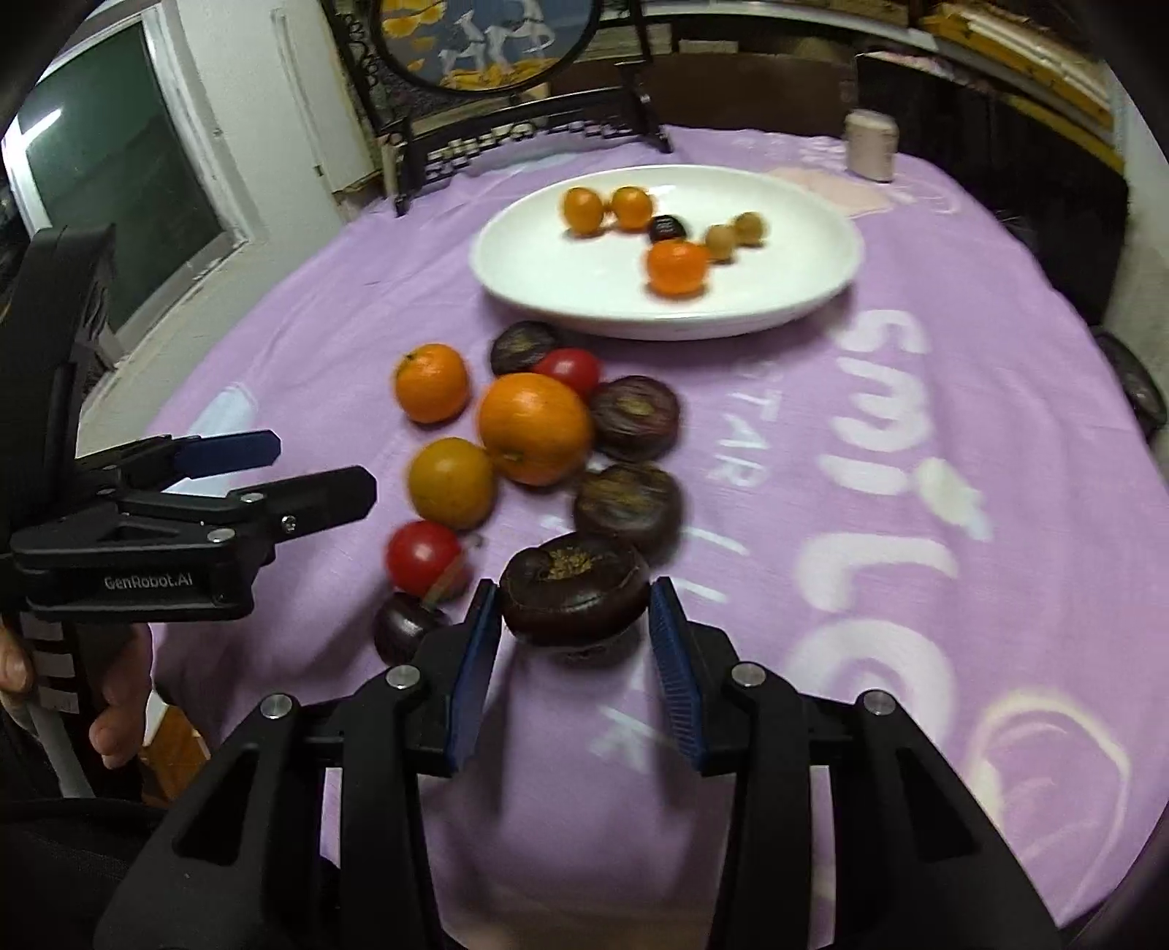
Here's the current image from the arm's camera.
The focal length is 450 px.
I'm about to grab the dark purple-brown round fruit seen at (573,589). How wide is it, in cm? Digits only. 3.9
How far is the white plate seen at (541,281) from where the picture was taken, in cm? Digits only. 27.6
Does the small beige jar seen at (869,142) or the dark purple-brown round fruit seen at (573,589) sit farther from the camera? small beige jar
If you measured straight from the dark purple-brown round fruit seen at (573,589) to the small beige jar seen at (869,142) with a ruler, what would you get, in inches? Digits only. 23.0
